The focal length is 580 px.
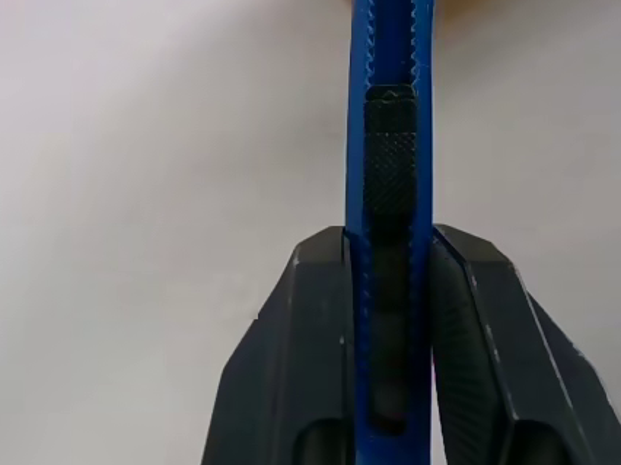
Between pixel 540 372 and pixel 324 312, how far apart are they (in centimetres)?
2.5

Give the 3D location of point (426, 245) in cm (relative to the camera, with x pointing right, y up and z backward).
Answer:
(1.8, -0.2, -8.8)

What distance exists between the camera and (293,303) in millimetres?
71

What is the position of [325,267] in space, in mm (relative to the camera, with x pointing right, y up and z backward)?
(2, -5, -78)

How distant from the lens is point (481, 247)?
0.09 m

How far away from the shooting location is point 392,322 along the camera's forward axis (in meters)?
0.09

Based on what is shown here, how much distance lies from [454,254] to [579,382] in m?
0.03

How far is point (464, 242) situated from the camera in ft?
0.29

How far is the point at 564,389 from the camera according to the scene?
0.06 metres

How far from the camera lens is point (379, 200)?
89 mm

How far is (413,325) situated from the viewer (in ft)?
0.28

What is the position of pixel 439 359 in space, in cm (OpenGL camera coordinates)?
(1.8, -1.8, -8.1)

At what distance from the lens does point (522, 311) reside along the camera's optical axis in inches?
2.72

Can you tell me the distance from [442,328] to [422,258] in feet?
0.04

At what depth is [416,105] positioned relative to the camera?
94 millimetres
